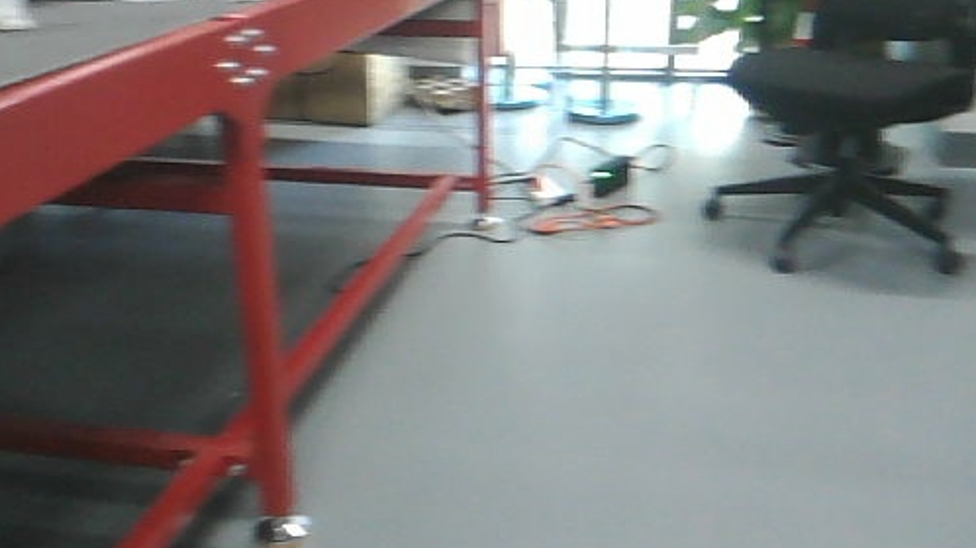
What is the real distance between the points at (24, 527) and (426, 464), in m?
0.654
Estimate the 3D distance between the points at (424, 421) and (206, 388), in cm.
48.8
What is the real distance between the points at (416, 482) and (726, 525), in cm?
52.3
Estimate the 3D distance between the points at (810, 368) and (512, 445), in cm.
67.7
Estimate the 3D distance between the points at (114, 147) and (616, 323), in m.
1.393
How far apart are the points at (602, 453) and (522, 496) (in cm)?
18.0
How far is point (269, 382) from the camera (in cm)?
136.0
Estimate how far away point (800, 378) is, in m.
1.956
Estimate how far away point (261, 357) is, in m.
1.342
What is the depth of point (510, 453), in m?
1.742
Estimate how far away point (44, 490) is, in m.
1.633
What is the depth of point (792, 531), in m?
1.505
